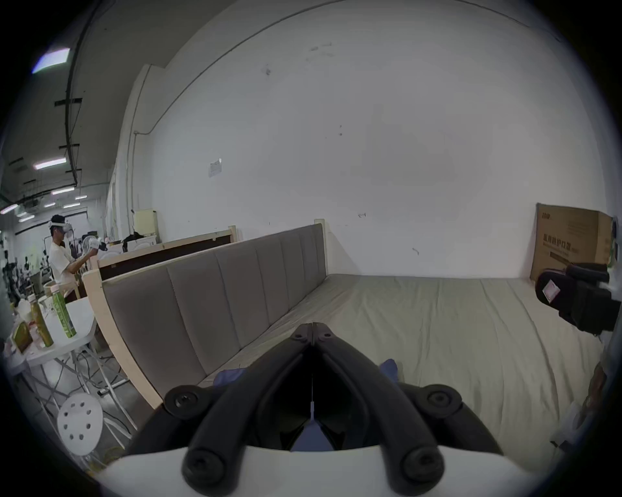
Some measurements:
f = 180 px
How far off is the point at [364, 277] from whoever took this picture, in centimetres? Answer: 112.1 centimetres.
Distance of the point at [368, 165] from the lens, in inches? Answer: 39.9 inches.
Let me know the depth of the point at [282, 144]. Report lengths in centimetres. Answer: 121.8 centimetres.
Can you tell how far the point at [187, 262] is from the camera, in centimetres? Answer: 40.1 centimetres.
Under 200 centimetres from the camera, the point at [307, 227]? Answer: Yes.
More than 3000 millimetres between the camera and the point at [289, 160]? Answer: No.
